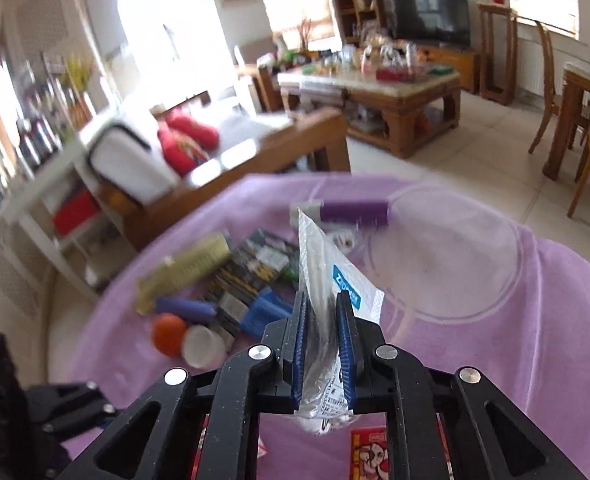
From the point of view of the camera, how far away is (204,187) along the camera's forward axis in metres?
0.804

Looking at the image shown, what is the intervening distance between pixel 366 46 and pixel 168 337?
251.4 cm

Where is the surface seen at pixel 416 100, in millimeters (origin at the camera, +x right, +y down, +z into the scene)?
(717, -843, 1362)

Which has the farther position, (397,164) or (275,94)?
(275,94)

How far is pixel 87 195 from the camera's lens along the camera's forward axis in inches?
31.88

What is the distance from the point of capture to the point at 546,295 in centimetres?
15.1

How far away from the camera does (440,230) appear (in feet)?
0.773

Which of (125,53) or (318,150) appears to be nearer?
(318,150)

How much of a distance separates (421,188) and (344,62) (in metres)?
2.294

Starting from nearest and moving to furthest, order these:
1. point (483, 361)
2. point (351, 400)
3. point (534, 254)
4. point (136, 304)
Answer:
1. point (351, 400)
2. point (483, 361)
3. point (534, 254)
4. point (136, 304)

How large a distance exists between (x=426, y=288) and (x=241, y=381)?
187 mm

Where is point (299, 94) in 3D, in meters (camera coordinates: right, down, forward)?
(0.018, -1.336, 2.257)

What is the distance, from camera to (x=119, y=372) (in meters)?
0.218

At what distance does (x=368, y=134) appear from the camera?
5.737 ft

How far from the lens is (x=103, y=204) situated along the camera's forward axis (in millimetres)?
827

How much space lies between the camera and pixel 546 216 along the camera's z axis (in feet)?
3.327

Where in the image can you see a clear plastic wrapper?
(321, 259)

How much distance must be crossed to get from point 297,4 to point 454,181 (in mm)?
3459
